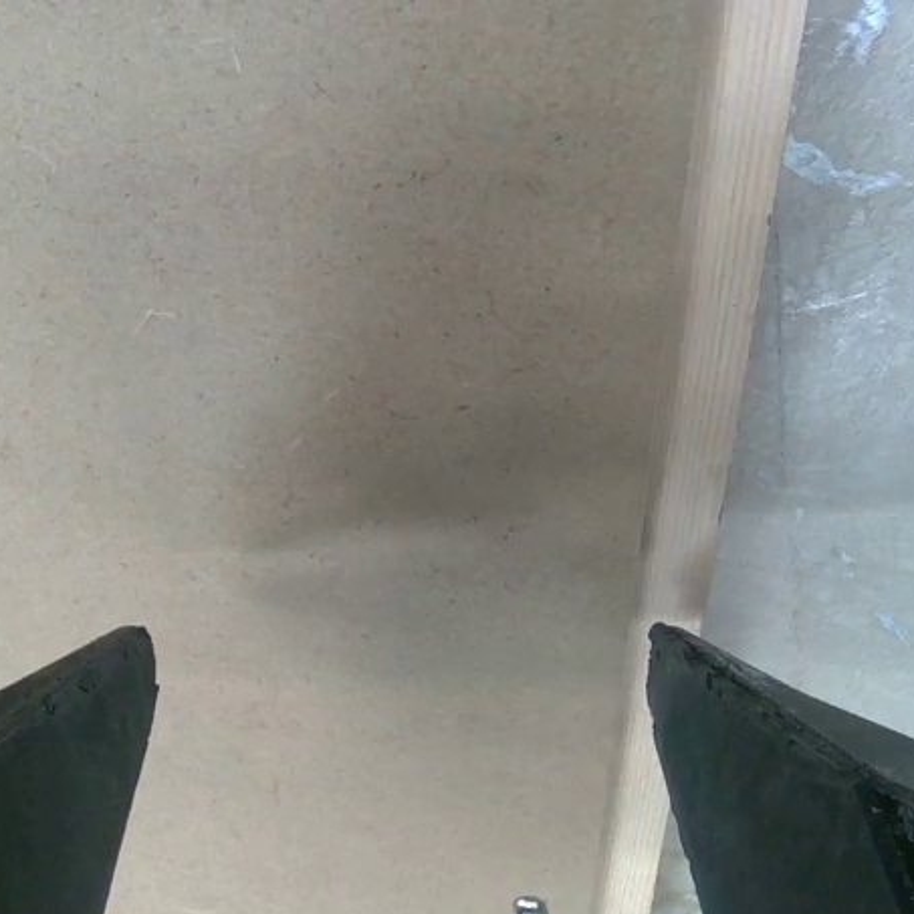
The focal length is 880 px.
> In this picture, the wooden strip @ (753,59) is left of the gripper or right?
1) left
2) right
2
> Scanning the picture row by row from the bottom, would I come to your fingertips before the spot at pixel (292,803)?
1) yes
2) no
2
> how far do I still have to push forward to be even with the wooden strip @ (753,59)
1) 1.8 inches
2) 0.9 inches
1
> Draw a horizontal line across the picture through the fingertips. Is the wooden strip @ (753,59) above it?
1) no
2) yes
2
